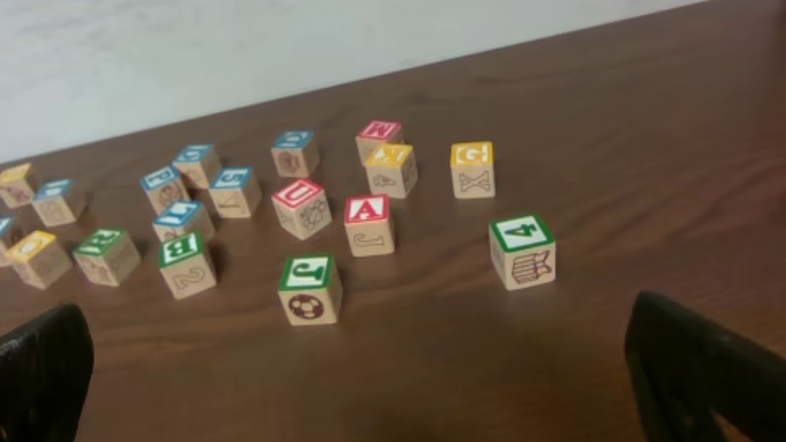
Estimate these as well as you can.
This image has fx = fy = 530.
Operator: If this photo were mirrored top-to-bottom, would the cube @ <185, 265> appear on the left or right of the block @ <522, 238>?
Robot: left
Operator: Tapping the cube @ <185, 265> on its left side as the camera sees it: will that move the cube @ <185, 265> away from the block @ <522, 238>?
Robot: no
